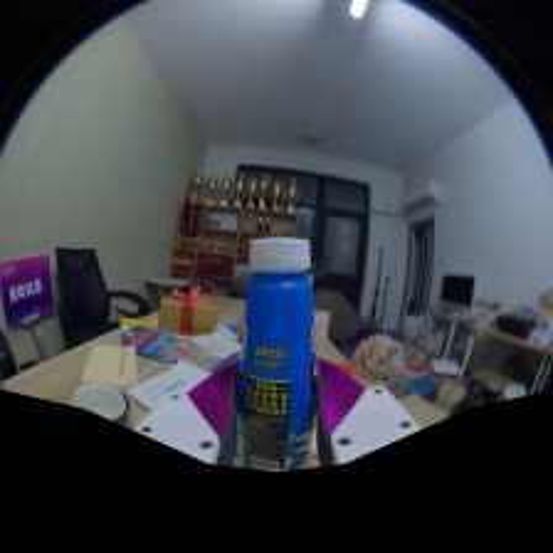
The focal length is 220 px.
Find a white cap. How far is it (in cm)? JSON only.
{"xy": [280, 253], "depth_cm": 9.8}
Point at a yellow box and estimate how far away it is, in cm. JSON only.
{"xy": [188, 312], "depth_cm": 68.0}
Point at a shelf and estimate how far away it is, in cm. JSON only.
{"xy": [240, 218], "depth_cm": 308.9}
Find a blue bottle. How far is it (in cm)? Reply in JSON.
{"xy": [277, 346], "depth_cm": 9.5}
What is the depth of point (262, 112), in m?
2.264
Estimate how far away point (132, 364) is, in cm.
38.0
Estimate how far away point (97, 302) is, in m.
1.139
